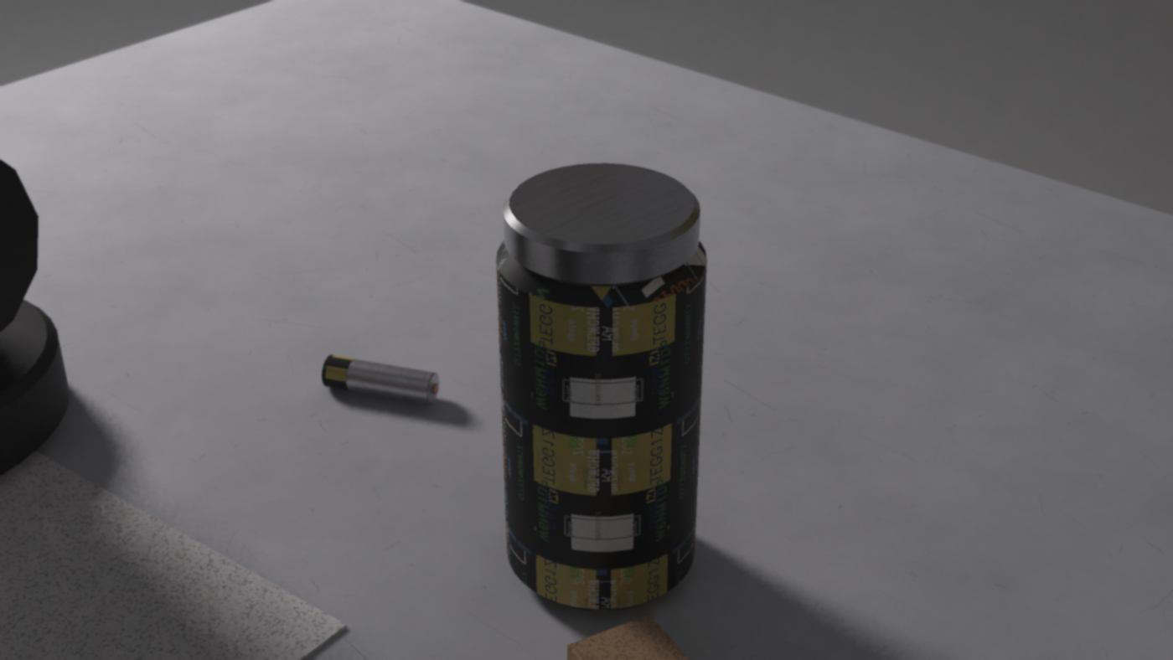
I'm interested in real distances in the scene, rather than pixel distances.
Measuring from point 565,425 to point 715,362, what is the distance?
0.202 meters

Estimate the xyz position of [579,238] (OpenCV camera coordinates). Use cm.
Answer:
(-0.2, -2.9, 48.7)

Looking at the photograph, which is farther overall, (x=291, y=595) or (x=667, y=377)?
(x=291, y=595)

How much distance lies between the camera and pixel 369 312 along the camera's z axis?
2.446ft

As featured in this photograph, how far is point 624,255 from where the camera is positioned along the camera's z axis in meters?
0.484

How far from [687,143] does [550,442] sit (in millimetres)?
427

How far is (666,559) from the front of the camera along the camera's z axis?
55.2cm

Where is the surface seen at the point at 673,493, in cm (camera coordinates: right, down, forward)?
(3.0, 5.7, 53.9)

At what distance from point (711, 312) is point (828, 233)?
10.6 centimetres

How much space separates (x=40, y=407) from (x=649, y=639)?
0.281 metres

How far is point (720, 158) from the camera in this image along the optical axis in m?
0.897

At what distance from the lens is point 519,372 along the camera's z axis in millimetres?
518

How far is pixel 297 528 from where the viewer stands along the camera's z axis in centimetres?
60.2

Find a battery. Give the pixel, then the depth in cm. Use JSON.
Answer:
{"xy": [380, 379], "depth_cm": 67.3}

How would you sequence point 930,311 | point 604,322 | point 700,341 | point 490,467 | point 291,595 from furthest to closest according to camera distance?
point 930,311 → point 490,467 → point 291,595 → point 700,341 → point 604,322

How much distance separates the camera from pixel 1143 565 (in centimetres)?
58.1

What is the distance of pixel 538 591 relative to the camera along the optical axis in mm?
559
